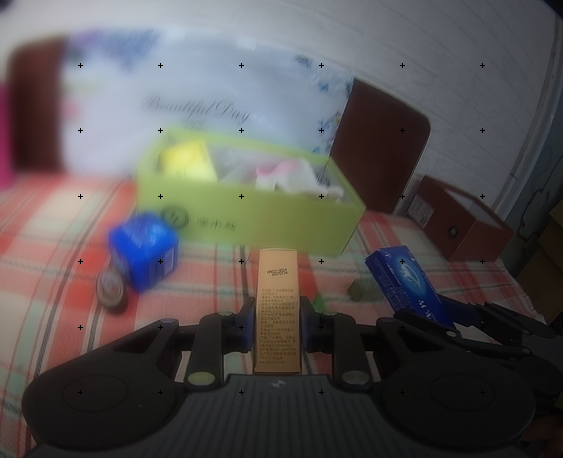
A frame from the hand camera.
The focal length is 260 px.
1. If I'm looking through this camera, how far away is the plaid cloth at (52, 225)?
0.251 m.
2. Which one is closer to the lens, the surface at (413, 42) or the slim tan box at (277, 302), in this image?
The slim tan box at (277, 302).
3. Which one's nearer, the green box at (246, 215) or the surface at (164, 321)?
The surface at (164, 321).
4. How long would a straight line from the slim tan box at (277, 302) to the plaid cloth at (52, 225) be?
0.325 m.
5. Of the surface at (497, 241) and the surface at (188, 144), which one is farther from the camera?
The surface at (497, 241).
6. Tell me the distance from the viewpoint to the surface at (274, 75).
0.344 m.
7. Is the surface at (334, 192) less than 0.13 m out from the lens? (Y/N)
N.
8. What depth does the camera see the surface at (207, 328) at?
0.086 m.
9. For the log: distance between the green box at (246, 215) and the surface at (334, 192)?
0.106 m.
